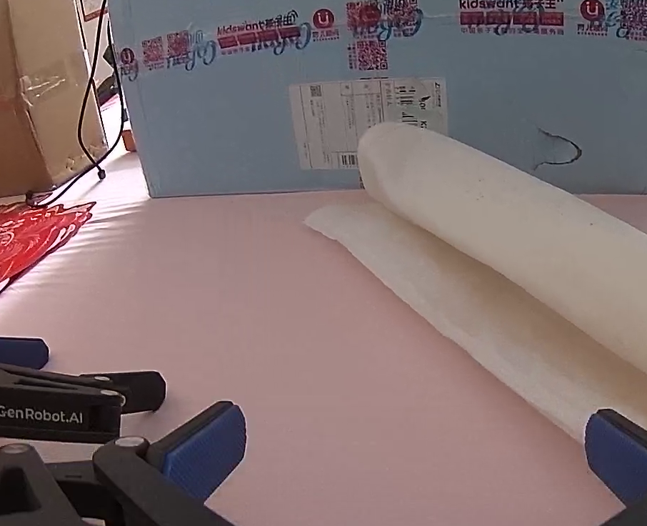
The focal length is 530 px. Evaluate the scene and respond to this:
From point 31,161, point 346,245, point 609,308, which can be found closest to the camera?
point 609,308

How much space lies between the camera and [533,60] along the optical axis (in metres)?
0.344

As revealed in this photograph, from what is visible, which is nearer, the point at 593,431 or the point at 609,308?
the point at 593,431

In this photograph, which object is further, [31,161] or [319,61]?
[31,161]

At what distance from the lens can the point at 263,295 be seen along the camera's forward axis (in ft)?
1.080

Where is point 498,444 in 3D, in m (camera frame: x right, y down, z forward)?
(0.068, 0.073, 0.197)

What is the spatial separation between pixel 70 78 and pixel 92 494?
0.724 m

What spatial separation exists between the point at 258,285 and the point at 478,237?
5.61 inches

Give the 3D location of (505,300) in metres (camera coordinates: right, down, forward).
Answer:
(0.099, 0.020, 0.280)

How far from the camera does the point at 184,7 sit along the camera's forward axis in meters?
0.417

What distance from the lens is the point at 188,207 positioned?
48.6 centimetres

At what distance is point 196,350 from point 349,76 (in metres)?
0.240

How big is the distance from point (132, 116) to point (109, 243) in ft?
0.421

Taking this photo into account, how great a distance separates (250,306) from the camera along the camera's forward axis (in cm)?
32.1

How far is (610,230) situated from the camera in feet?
0.691

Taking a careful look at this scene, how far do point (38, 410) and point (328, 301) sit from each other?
17.9cm

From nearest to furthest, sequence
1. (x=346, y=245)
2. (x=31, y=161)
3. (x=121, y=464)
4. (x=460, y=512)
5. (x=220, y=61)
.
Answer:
1. (x=121, y=464)
2. (x=460, y=512)
3. (x=346, y=245)
4. (x=220, y=61)
5. (x=31, y=161)

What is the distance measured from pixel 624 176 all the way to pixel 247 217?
302mm

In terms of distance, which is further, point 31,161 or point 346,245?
point 31,161

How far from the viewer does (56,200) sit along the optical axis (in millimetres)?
620

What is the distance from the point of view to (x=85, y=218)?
0.528 m

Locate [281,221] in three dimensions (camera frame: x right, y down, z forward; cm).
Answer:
(-3.4, -3.3, 41.9)

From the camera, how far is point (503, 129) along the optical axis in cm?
37.9
